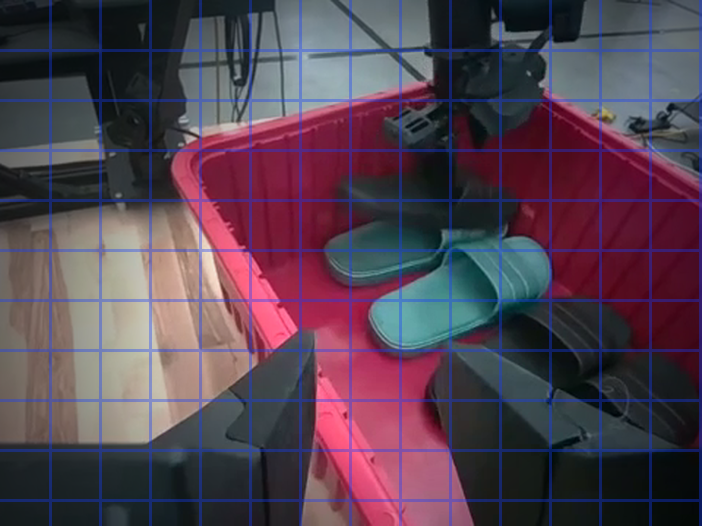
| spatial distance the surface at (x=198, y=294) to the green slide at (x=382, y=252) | 0.240 m. |
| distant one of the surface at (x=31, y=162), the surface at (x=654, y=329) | The surface at (x=31, y=162). |
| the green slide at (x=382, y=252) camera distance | 0.617 m. |
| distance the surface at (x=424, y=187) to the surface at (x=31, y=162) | 0.604 m. |
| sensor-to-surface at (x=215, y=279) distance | 0.607 m. |
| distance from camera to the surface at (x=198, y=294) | 0.586 m. |
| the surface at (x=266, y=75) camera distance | 2.888 m. |
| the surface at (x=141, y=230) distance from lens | 0.650 m. |
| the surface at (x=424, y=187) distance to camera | 0.588 m. |
